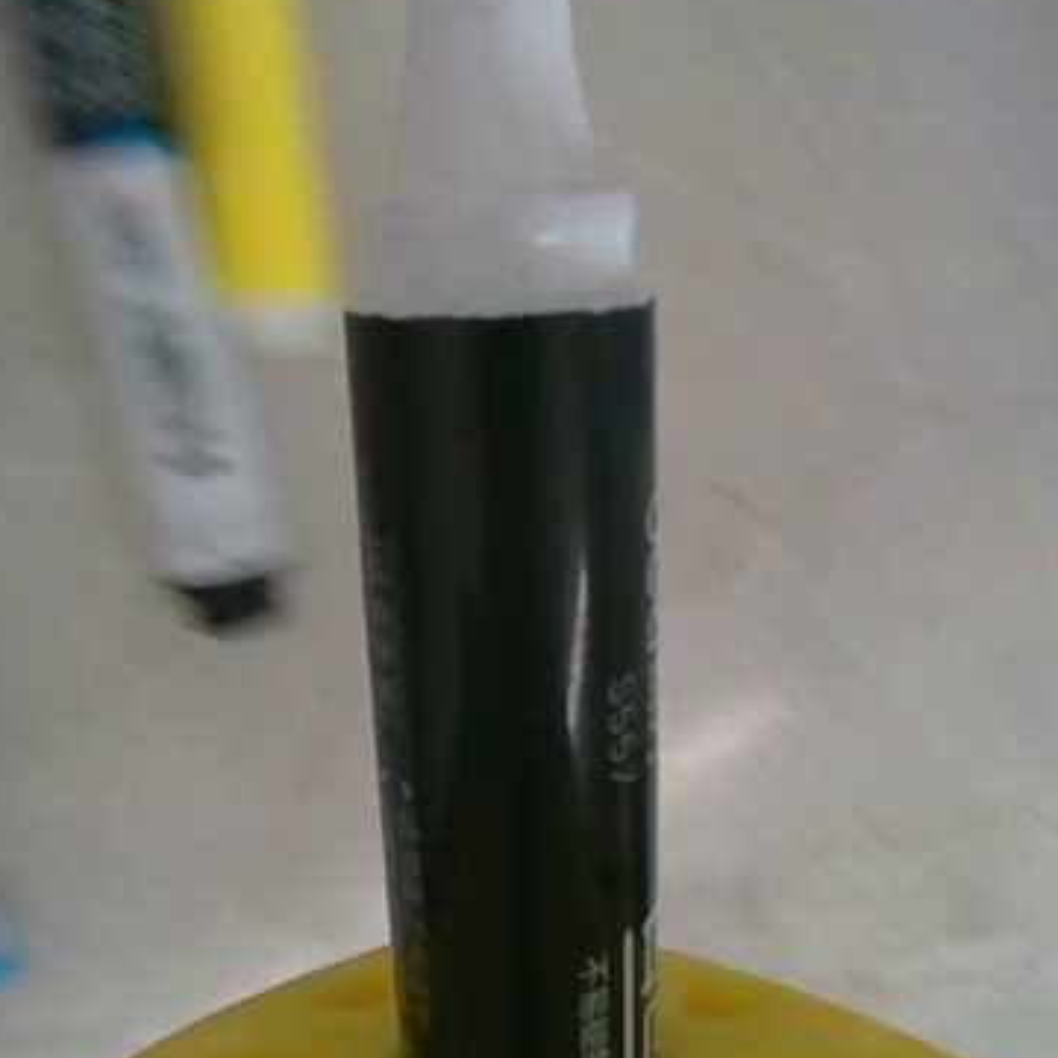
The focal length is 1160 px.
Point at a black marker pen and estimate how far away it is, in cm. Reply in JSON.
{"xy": [498, 321], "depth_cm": 5.2}
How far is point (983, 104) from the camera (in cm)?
20.3
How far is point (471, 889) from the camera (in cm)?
5.9
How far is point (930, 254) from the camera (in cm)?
20.4
